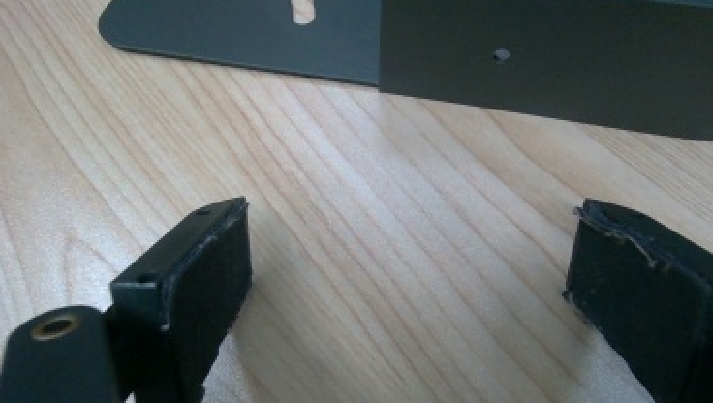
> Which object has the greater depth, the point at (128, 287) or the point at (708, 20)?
The point at (708, 20)
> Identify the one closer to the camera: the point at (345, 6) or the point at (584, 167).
The point at (584, 167)
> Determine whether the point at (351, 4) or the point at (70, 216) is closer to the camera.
The point at (70, 216)
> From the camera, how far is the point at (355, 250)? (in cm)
10.7 cm
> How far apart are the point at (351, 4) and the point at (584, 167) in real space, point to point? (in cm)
9.5 cm
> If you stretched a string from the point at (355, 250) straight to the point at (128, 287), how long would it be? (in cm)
5.6 cm
